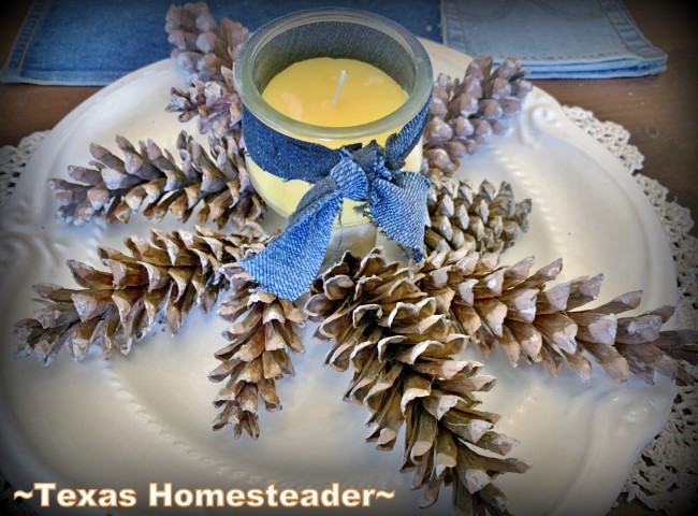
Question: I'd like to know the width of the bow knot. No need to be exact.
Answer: 93 mm

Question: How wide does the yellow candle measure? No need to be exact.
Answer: 76 mm

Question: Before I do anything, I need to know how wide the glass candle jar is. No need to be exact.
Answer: 94 mm

